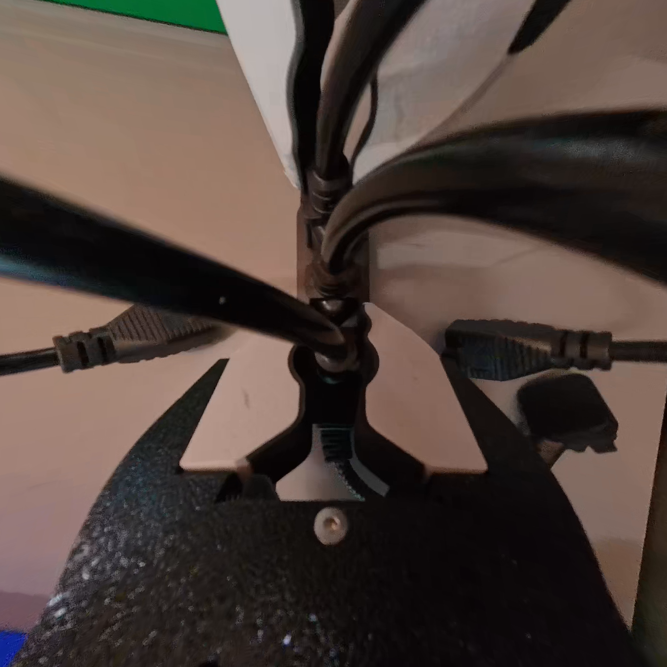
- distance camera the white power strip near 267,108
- It's 7.8 cm away.
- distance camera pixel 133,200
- It's 17.5 cm away.
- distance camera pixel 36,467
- It's 17.1 cm away.
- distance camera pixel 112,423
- It's 17.1 cm away.
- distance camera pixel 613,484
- It's 16.3 cm away.
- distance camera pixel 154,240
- It's 2.8 cm away.
